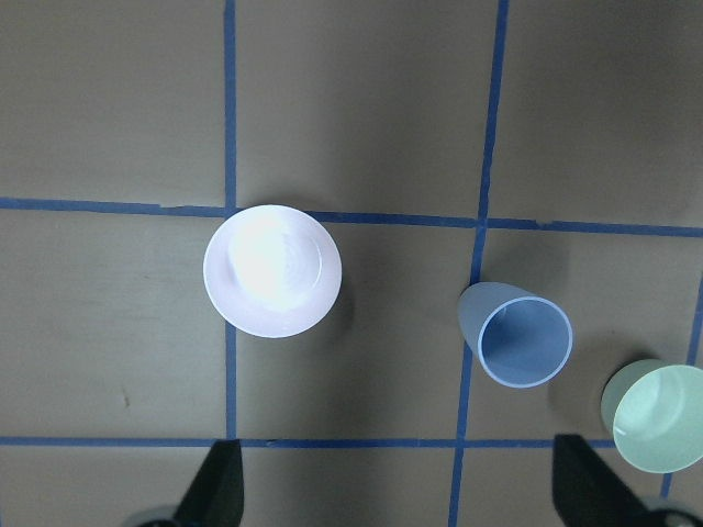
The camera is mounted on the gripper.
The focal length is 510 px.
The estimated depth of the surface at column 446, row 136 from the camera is 47.6 cm.
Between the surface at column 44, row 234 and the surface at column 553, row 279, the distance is 48.8 cm.
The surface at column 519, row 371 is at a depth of 44.1 cm.
